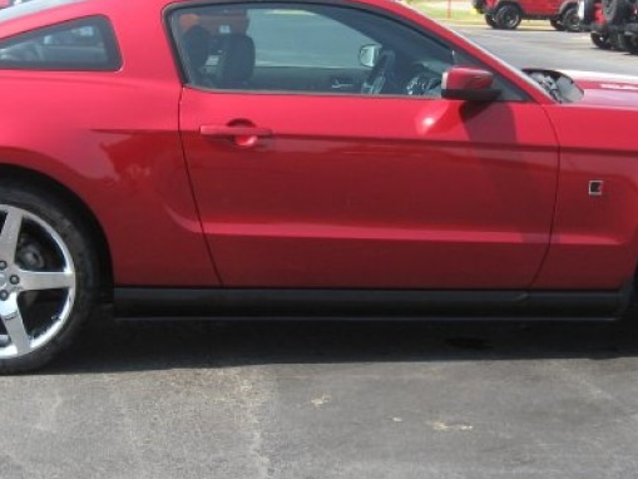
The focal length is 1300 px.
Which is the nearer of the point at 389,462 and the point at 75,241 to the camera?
the point at 389,462

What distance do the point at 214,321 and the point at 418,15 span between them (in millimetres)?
1584

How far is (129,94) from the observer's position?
496 cm

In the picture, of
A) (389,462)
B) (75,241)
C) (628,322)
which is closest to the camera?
(389,462)

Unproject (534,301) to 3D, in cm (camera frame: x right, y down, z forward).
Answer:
(88, 25, 527)

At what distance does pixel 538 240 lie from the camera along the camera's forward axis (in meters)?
5.16

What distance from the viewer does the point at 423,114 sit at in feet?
16.6

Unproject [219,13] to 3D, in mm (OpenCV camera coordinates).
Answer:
(-387, -884, 5126)

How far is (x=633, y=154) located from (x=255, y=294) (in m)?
1.61

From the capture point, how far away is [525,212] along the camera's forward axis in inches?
202

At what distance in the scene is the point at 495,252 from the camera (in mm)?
5137

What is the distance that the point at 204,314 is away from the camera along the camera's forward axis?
16.9 ft

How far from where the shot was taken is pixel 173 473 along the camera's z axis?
4.08 meters

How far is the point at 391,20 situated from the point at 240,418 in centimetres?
171

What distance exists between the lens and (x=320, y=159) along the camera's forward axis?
4.99 metres

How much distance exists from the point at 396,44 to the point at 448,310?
42.5 inches

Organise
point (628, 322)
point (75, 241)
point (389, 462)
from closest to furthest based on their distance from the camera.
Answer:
point (389, 462) → point (75, 241) → point (628, 322)

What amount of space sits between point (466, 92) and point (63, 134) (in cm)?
154

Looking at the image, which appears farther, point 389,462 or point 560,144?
point 560,144

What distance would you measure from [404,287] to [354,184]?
47 centimetres

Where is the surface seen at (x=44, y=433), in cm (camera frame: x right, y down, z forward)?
(-94, 66, 443)

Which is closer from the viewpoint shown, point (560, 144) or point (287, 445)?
point (287, 445)

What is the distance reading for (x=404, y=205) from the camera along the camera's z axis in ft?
16.6
